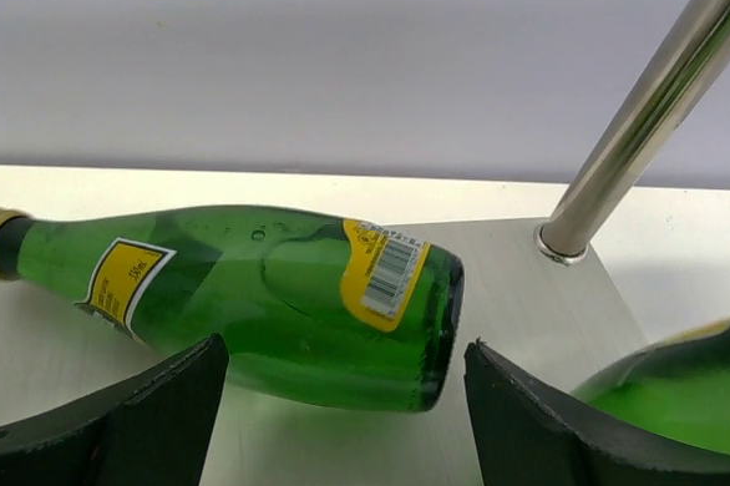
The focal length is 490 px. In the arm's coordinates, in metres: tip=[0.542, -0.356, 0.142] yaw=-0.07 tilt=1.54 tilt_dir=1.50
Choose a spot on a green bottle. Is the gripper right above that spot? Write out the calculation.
Green bottle: pixel (267, 304)
Where the gripper would land: (343, 351)
Offset right in the picture ≈ -0.025 m
Offset up in the picture ≈ 0.007 m
Picture right, in the arm's axes = (cos(yaw), sin(yaw)) = (cos(-0.07), sin(-0.07)) = (0.998, -0.070)
Picture up, in the arm's axes = (-sin(yaw), cos(yaw)) = (0.070, 0.998)
Move = offset right × picture right + offset up × picture up = -0.025 × (0.998, -0.070) + 0.007 × (0.070, 0.998) = (-0.024, 0.009) m
Target = tip + move = (0.542, -0.356) + (-0.024, 0.009) = (0.518, -0.347) m
Distance to move = √((-0.024)² + 0.009²) = 0.026 m
Lined up (within 0.02 m)? 0.026 ≥ 0.02, so no
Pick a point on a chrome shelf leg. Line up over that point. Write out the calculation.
Chrome shelf leg: pixel (645, 130)
Where the gripper would land: (343, 351)
Offset right in the picture ≈ 0.119 m
Offset up in the picture ≈ 0.103 m
Picture right, in the arm's axes = (cos(yaw), sin(yaw)) = (cos(-0.07), sin(-0.07)) = (0.998, -0.070)
Picture up, in the arm's axes = (-sin(yaw), cos(yaw)) = (0.070, 0.998)
Move = offset right × picture right + offset up × picture up = 0.119 × (0.998, -0.070) + 0.103 × (0.070, 0.998) = (0.126, 0.094) m
Target = tip + move = (0.542, -0.356) + (0.126, 0.094) = (0.668, -0.262) m
Distance to move = √(0.126² + 0.094²) = 0.157 m
Lined up before moving (within 0.02 m)? 0.157 ≥ 0.02, so no
